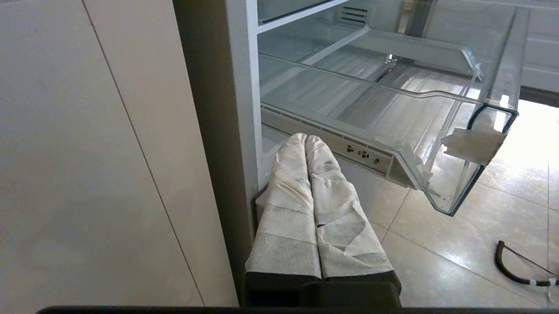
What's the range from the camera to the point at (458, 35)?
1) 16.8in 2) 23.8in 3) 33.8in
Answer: 2
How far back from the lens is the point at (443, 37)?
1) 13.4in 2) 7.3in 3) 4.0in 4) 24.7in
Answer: 4
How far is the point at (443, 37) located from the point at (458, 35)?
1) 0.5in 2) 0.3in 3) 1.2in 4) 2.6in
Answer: 3
